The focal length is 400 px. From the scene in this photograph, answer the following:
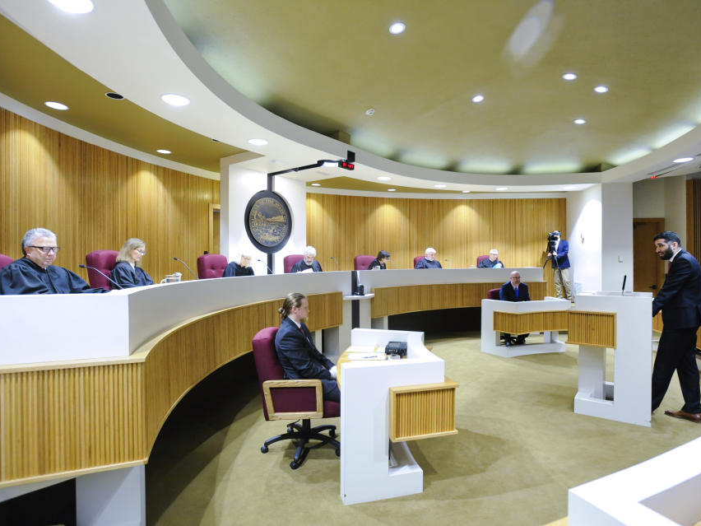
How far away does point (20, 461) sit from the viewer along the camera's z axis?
5.82ft

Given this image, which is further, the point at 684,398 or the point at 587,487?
the point at 684,398

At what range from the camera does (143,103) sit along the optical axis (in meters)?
3.85

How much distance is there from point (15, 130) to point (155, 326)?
316 cm

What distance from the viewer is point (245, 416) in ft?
13.0

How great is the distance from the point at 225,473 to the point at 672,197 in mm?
10051

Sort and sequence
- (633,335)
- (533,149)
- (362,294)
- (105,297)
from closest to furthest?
(105,297), (633,335), (362,294), (533,149)

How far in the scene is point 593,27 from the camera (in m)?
3.69

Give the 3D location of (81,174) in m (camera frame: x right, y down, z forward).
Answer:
(-3.29, -1.09, 5.03)

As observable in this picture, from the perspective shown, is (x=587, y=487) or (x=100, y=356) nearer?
(x=587, y=487)

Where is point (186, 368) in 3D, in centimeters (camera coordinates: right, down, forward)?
(-113, 72, 281)

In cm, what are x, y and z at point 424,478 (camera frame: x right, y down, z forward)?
(51, 147, 274)

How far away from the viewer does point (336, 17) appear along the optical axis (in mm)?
3438

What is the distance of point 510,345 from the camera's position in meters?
6.42

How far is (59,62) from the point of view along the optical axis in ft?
10.6

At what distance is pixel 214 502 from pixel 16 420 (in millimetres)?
1247

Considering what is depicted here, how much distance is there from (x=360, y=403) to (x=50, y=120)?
181 inches

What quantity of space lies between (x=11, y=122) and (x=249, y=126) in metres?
2.23

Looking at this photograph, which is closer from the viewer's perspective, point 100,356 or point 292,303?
point 100,356

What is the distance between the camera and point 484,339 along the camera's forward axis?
6490 mm

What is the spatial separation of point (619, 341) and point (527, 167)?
630 centimetres

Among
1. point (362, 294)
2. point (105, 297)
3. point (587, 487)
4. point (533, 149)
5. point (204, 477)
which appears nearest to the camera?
point (587, 487)

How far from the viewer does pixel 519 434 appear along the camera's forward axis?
3.41m
